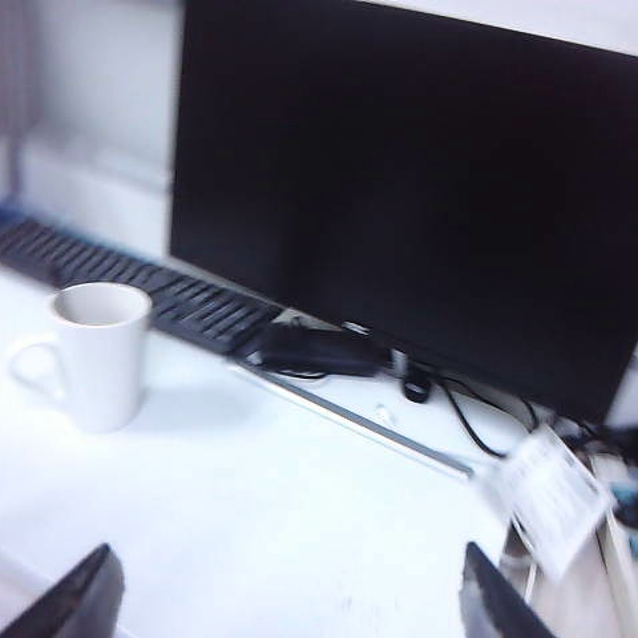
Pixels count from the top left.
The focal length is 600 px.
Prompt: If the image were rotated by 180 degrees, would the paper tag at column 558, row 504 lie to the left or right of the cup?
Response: Left.

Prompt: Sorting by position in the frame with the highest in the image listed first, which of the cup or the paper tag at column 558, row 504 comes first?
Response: The cup.

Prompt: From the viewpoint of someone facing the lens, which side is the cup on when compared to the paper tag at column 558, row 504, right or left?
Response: Right.

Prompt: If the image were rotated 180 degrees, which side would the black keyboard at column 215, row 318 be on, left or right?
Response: Right.

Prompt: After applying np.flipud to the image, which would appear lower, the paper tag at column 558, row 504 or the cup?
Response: The cup.

